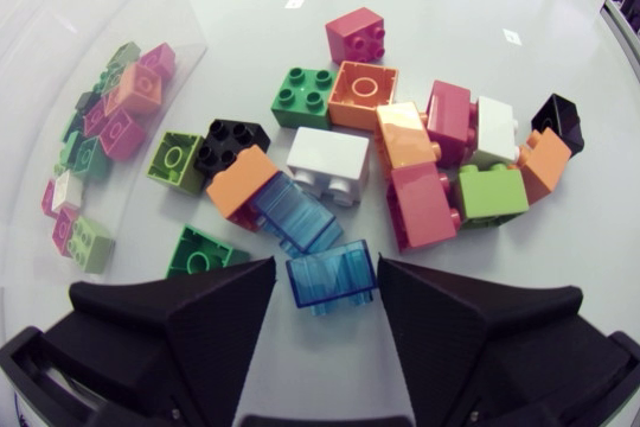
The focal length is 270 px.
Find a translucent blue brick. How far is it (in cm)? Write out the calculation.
Position in the image: (331, 275)
Opposite edges: (291, 289), (373, 269)
Size in pixels = √((373 - 291)² + (289 - 269)²) = 84 px
True size ≈ 3.3 cm
Depth = focal length · true size / size in pixels = 270 · 3.3 / 84 = 10.6 cm
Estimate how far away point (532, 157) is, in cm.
9.6
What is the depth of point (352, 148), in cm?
11.0
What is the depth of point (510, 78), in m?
0.145
